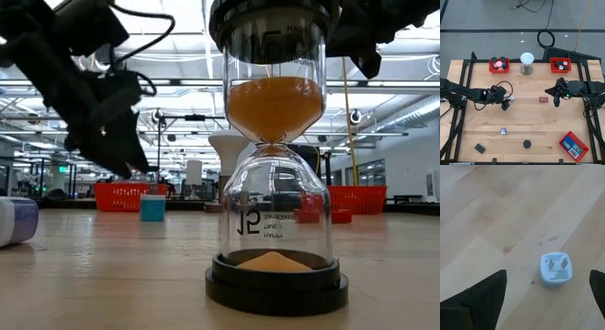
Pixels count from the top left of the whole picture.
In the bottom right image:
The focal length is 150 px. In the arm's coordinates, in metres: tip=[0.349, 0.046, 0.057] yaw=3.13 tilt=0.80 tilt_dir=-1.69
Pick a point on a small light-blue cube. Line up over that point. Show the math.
Small light-blue cube: pixel (555, 270)
Spot straight below the gripper: (538, 290)
Offset right in the picture: about 0.013 m
Offset up in the picture: about 0.013 m
Picture right, in the arm's axes = (cos(yaw), sin(yaw)) = (cos(3.13), sin(3.13)) = (-1.000, 0.012)
Picture up, in the arm's axes = (-sin(yaw), cos(yaw)) = (-0.012, -1.000)
Move = offset right * picture right + offset up * picture up = 0.013 * (-1.000, 0.012) + 0.013 * (-0.012, -1.000) = (-0.013, -0.013) m
New position = tip + move = (0.349, 0.046) + (-0.013, -0.013) = (0.336, 0.033) m
Length of the move = sqrt((-0.013)^2 + (-0.013)^2) = 0.018 m
Already lined up (within 0.02 m)? 0.018 < 0.02, so yes
